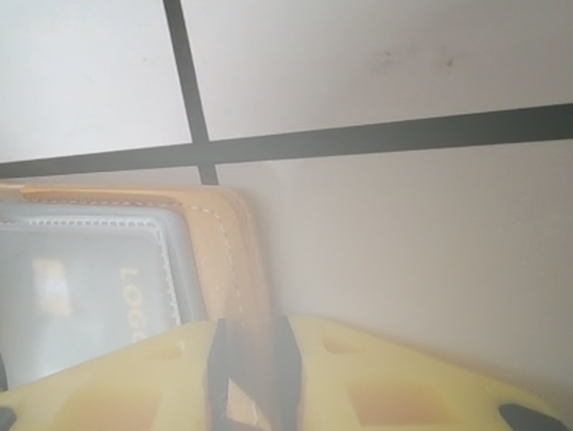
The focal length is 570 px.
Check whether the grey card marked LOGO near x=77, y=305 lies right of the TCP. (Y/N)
N.

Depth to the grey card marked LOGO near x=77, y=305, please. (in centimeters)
~10.5 centimeters.

